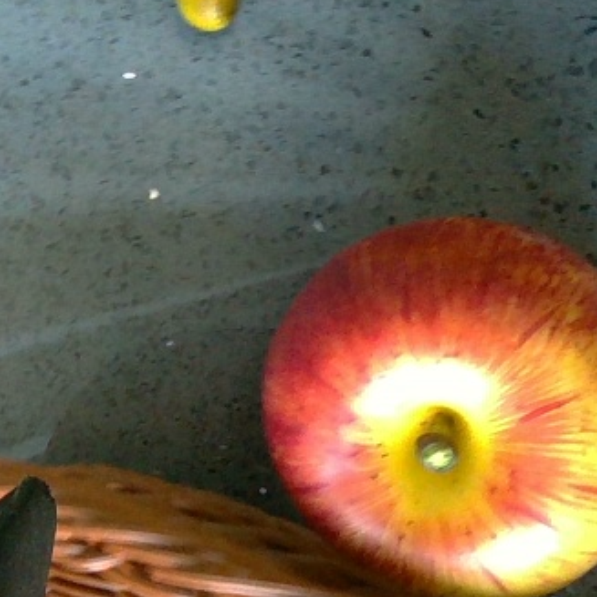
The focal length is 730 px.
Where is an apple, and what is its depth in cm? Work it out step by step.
Pixel: (466, 400)
Endpoints: (378, 566), (560, 243)
Span in the image = sqrt((560 - 378)^2 + (566 - 243)^2) = 371 px
Actual span: about 6.5 cm
Depth = focal length * actual span / span in the image = 730 * 6.5 / 371 = 12.8 cm
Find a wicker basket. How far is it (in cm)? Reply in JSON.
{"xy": [161, 568], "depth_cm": 13.7}
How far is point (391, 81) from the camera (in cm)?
17.5
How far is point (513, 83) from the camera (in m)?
0.16
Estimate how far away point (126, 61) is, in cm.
20.7
